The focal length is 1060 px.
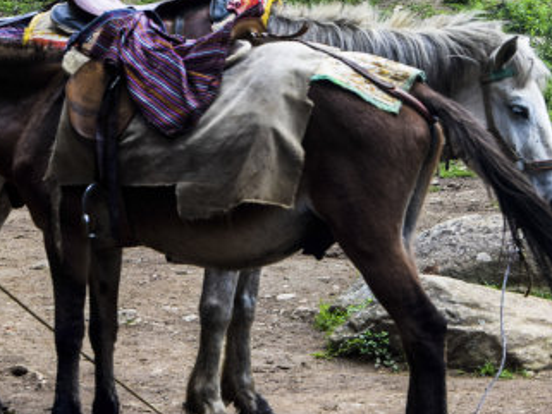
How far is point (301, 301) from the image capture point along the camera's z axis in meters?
8.00

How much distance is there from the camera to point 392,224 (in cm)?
411

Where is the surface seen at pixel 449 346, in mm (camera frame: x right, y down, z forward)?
(1040, 834, 6433)

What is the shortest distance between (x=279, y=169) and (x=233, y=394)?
175 centimetres

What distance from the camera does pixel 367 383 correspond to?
6.31 m

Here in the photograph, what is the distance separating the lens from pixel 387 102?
4.18 m

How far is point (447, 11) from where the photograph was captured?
21275mm

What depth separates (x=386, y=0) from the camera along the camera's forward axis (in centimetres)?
2190

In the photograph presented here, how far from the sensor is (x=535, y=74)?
5.58m

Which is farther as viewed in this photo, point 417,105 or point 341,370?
point 341,370

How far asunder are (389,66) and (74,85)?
1.35m

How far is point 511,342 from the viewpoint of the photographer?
255 inches

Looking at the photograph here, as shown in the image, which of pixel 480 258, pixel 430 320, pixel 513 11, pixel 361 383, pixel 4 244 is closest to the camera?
pixel 430 320

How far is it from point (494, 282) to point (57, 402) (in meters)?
3.71

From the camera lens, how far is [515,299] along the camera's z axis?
6949 mm

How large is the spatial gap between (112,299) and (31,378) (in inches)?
65.7

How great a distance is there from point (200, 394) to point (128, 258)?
3954 millimetres

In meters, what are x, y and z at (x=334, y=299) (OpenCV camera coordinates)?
(0.43, 0.68, 7.87)

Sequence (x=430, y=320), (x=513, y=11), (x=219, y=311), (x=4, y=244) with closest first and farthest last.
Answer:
(x=430, y=320) < (x=219, y=311) < (x=4, y=244) < (x=513, y=11)

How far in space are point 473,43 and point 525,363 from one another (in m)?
2.07

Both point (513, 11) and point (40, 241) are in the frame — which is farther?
point (513, 11)

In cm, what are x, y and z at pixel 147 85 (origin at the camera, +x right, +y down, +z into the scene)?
(-54, -51, 441)
